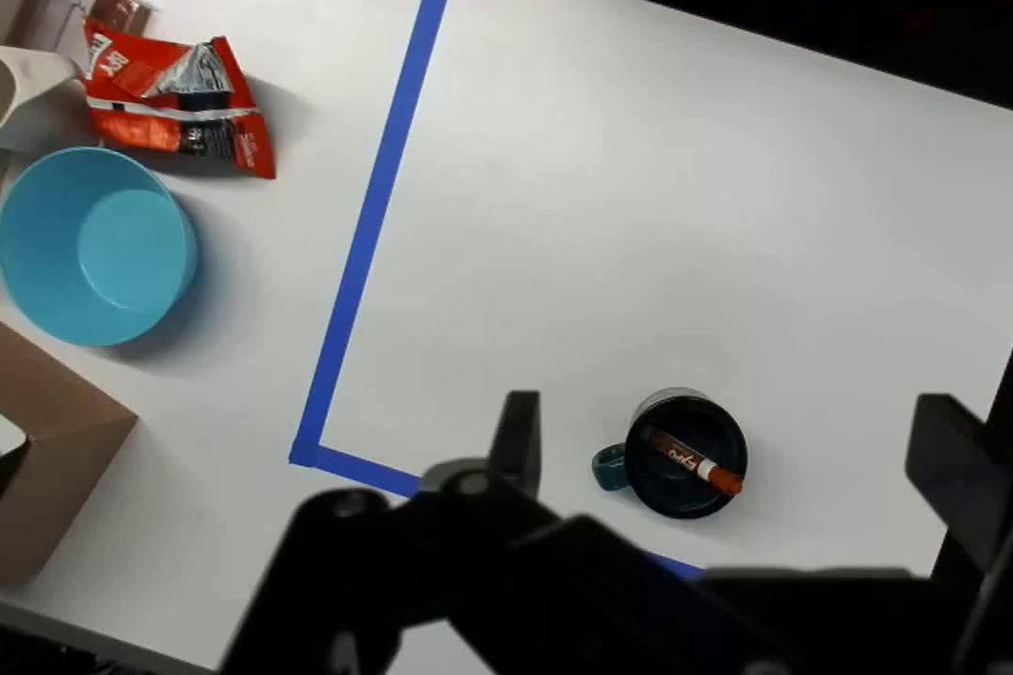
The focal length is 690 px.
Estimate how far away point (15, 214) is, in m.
0.63
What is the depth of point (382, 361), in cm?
68.1
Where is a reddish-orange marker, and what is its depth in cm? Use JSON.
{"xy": [727, 483], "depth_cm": 56.1}
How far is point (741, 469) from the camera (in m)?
0.57
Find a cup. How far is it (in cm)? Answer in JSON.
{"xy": [37, 113], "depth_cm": 59.6}
